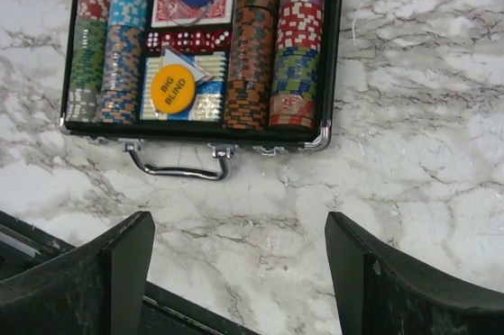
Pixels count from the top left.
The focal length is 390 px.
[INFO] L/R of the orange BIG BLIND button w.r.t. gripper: left
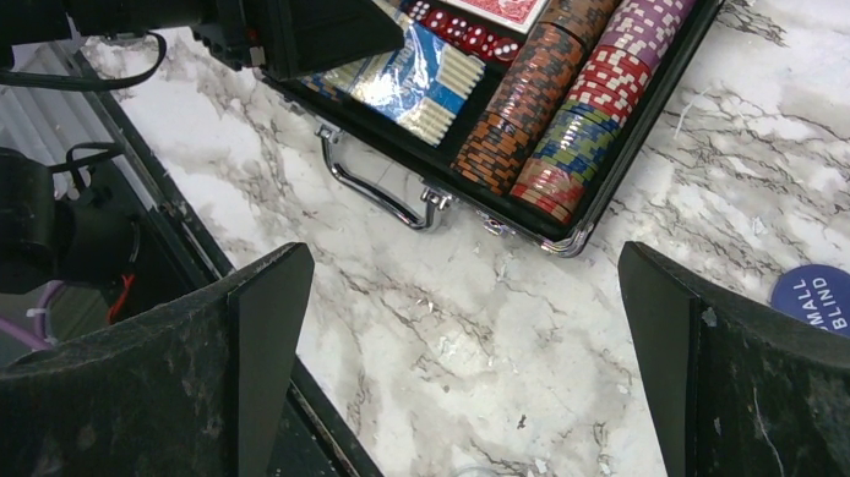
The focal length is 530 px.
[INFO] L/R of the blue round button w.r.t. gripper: right
